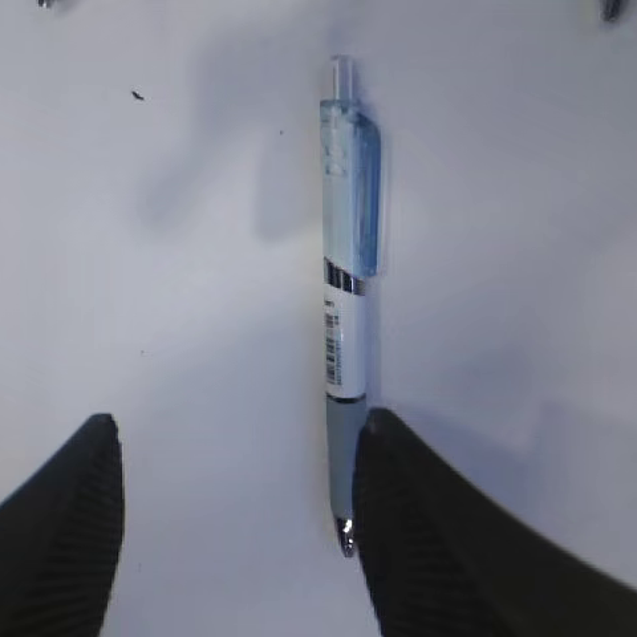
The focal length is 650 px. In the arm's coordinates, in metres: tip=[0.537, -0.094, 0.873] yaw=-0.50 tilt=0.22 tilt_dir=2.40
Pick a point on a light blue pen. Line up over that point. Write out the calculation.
Light blue pen: pixel (348, 133)
Going straight down, the gripper lands at: (285, 281)
Error right in the picture ≈ 0.016 m
Error up in the picture ≈ 0.044 m
Picture right, in the arm's axes = (cos(yaw), sin(yaw)) = (cos(-0.50), sin(-0.50)) = (0.878, -0.479)
Picture up, in the arm's axes = (-sin(yaw), cos(yaw)) = (0.479, 0.878)
Move = error right × picture right + error up × picture up = 0.016 × (0.878, -0.479) + 0.044 × (0.479, 0.878) = (0.035, 0.031) m
Target = tip + move = (0.537, -0.094) + (0.035, 0.031) = (0.572, -0.063) m
Distance to move = √(0.035² + 0.031²) = 0.047 m
Lined up before the move (within 0.02 m)? 0.047 ≥ 0.02, so no
